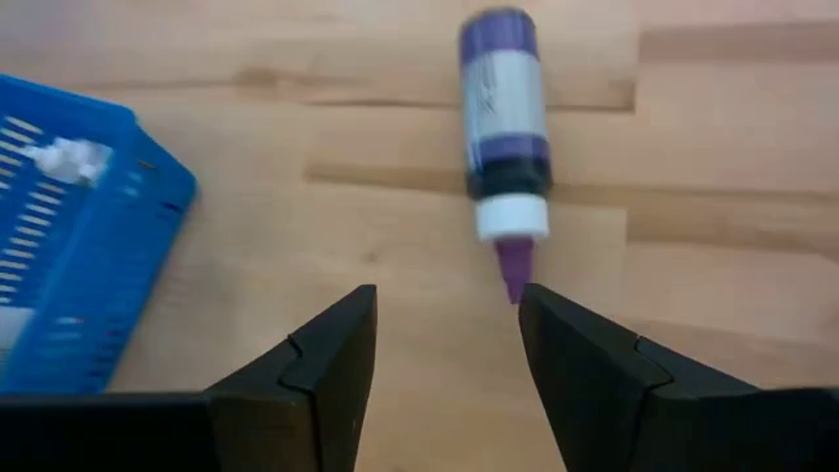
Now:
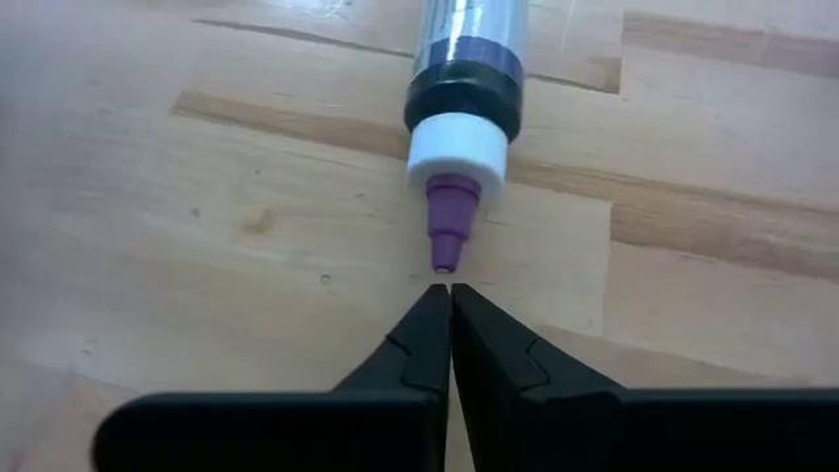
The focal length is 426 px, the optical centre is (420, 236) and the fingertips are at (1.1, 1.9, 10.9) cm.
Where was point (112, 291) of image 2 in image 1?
[292, 307]
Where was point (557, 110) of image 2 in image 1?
[582, 137]
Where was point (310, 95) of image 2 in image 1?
[392, 152]
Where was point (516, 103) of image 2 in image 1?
[546, 174]
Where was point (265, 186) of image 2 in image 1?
[375, 227]
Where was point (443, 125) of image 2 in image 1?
[499, 204]
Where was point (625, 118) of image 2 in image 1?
[640, 134]
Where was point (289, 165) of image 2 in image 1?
[387, 210]
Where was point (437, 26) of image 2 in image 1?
[482, 123]
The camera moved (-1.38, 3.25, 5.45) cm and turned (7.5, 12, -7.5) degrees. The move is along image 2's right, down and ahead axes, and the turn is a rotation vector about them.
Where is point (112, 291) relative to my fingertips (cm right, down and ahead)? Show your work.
Match in image 1: (292, 307)
Lens distortion: small
Without the rotation = (292, 307) rotated by (-7.5, -12, 7.5) degrees = (167, 350)
Parallax in y = 350 - 291 = 59 px
Pixels from centre = 350 - 236 = 114 px
Depth = (focal length * move down - pixels from centre * move ahead) / parallax = (426 * 3.25 - 114 * 5.45) / 59 = (1384.5 - 621.3) / 59 = 763.2 / 59 = 12.9 cm
Right of the camera: about -9.5 cm
Down from the camera: about 1.7 cm
From the fingertips = (right, down, depth) - fingertips = (-9.5, 1.7, 12.9) - (1.1, 1.9, 10.9) = (-10.6, -0.2, 2.0) cm
Would the fingertips close on that exact spot? no
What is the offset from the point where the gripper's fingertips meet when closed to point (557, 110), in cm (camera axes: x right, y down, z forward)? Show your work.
Match in image 1: (582, 137)
Lens distortion: small
Without the rotation = (582, 137) rotated by (-7.5, -12, 7.5) degrees = (491, 213)
Parallax in y = 213 - 110 = 103 px
Pixels from centre = 213 - 236 = -23 px
Depth = (focal length * move down - pixels from centre * move ahead) / parallax = (426 * 3.25 - (-23) * 5.45) / 103 = (1384.5 - (-125.35)) / 103 = 1509.85 / 103 = 14.7 cm
Right of the camera = (x - centre x) * depth / focal length = (557 - 420) * 14.7 / 426 = 4.7 cm
Down from the camera = (y - centre y) * depth / focal length = (110 - 236) * 14.7 / 426 = -4.3 cm
From the fingertips = (right, down, depth) - fingertips = (4.7, -4.3, 14.7) - (1.1, 1.9, 10.9) = (3.6, -6.2, 3.8) cm
Would the fingertips close on that exact spot? no
